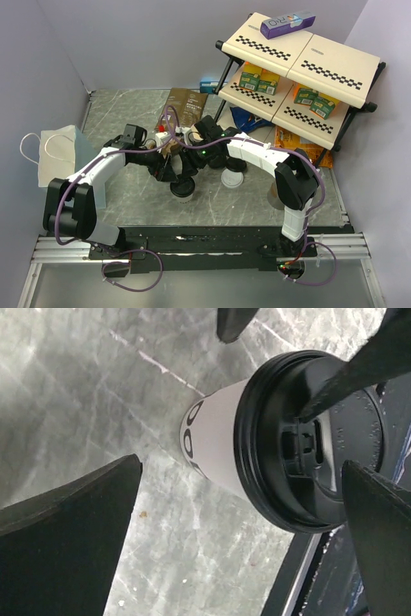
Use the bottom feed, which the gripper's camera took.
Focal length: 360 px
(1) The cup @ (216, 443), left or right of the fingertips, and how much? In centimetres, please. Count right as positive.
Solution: -1.3
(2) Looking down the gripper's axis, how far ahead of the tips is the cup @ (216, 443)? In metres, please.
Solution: 0.027
